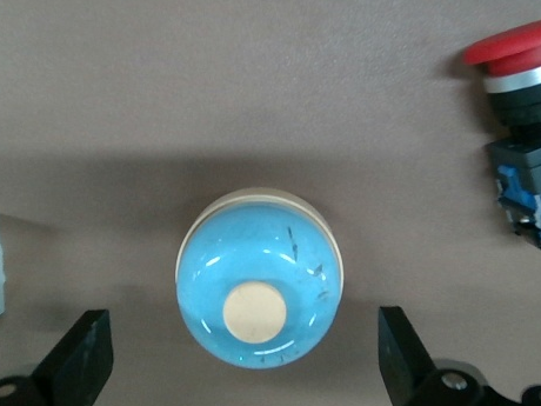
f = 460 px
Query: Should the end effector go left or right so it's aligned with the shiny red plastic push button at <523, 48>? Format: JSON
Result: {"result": "right"}
